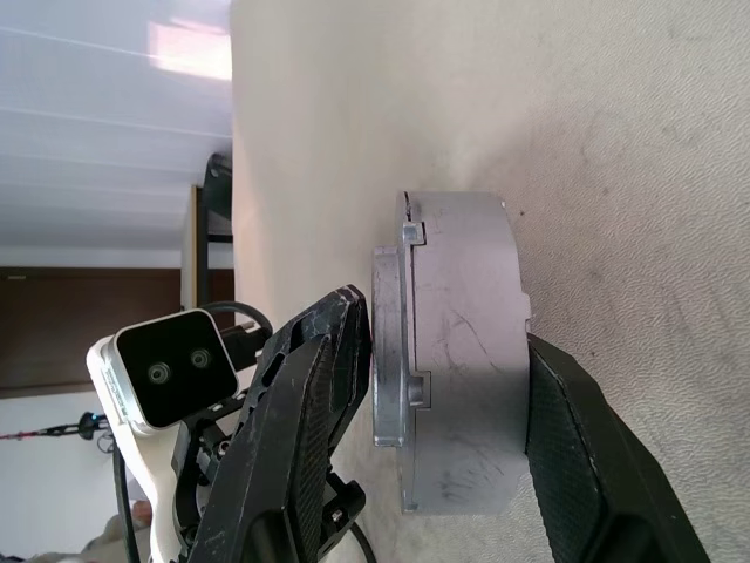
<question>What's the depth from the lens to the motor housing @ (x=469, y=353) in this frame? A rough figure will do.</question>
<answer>It's about 8 centimeters away.</answer>
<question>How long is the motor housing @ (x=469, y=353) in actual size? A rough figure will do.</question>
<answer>It's about 7 centimeters long.</answer>
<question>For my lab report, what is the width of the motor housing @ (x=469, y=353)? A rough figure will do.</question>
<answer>Around 3 centimeters across.</answer>
